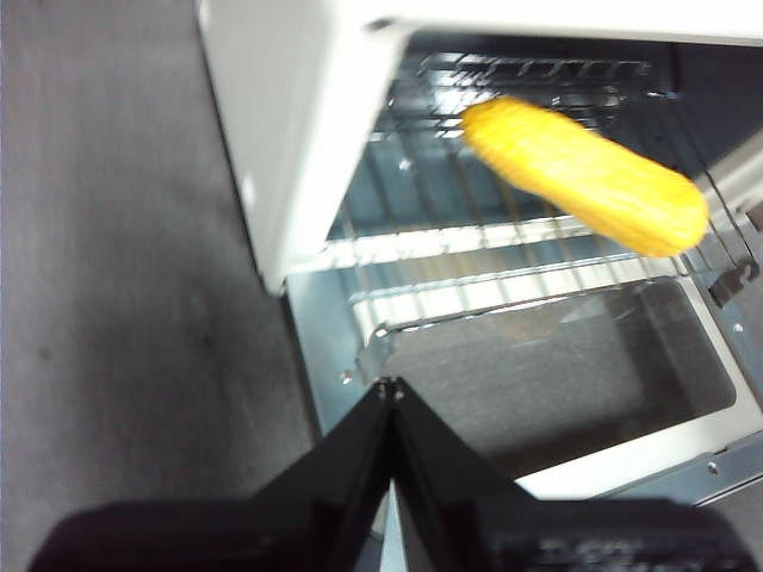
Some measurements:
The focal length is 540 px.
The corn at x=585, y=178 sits 15.9cm from the gripper's fingertips.
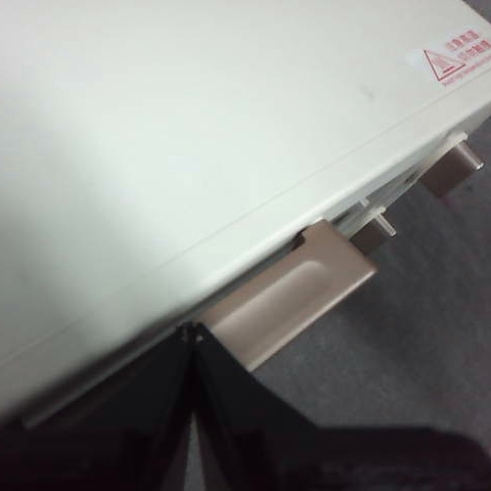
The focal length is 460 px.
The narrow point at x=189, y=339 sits 0.7cm from the gripper's fingertips.
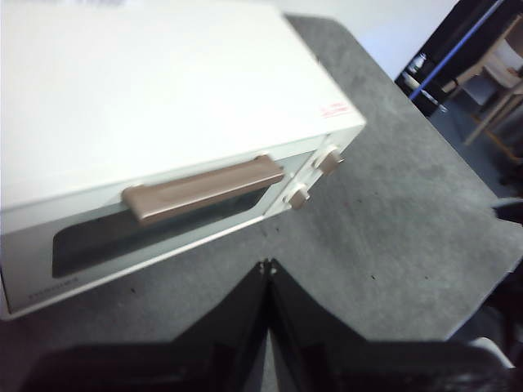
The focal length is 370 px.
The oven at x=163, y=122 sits 20.4cm from the gripper's fingertips.
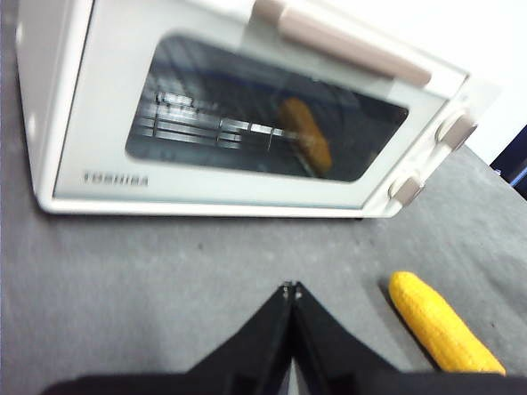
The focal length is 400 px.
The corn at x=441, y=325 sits 28.7cm from the gripper's fingertips.
